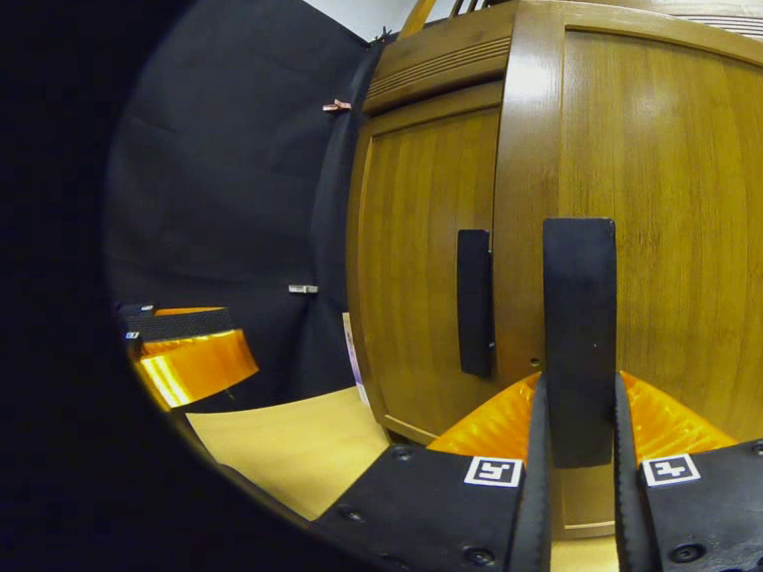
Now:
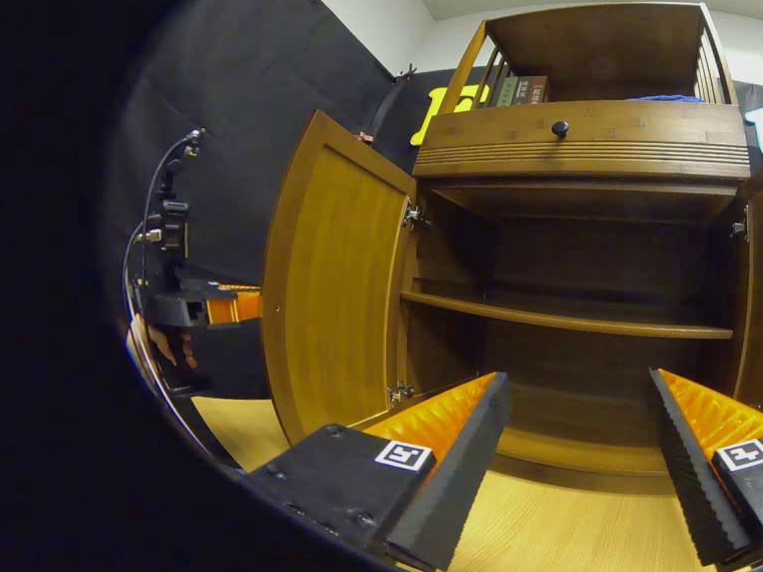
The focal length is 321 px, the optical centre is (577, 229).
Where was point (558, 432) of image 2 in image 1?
hidden
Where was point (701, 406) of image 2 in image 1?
on the gripper
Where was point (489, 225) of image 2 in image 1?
hidden
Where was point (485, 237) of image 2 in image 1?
hidden
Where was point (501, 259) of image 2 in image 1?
hidden
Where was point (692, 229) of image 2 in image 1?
hidden
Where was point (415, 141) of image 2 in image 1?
hidden
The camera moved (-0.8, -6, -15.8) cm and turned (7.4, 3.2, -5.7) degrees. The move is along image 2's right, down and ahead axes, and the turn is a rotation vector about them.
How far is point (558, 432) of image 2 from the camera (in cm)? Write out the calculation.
Match in image 1: hidden, so can't triangulate
Depth ≈ 53.5 cm
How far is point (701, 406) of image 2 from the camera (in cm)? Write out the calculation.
Match in image 1: it moves with the camera, so can't triangulate
Depth ≈ 10.1 cm
